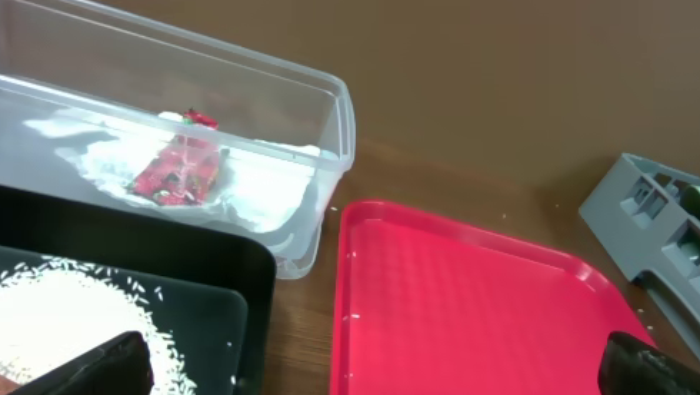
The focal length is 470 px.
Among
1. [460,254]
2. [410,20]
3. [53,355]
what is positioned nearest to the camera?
[53,355]

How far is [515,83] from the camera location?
0.579 metres

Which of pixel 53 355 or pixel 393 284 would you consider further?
pixel 393 284

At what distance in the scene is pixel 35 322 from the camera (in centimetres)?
26.1

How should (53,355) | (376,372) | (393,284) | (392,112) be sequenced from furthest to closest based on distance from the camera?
(392,112), (393,284), (376,372), (53,355)

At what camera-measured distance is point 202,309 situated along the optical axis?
30.4cm

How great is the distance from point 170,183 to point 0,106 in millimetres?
101

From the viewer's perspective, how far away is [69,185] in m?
0.314

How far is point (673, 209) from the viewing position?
486mm

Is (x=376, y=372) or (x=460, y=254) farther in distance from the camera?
(x=460, y=254)

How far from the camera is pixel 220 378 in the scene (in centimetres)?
26.9

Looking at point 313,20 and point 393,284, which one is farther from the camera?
point 313,20

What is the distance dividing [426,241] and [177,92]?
0.282 metres

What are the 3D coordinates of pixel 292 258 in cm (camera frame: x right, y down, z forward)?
(-4.4, 4.7, 36.2)

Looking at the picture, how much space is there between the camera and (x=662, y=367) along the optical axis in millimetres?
74

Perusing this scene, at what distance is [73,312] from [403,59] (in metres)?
0.437

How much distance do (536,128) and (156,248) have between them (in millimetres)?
499

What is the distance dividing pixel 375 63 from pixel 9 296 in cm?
43.4

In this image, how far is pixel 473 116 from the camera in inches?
23.74

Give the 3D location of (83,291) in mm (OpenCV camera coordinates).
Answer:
(-159, 56, 286)

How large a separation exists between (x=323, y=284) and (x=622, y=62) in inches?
18.83

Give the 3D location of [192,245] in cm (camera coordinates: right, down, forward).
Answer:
(-10.3, 3.1, 31.1)

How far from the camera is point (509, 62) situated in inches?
22.23
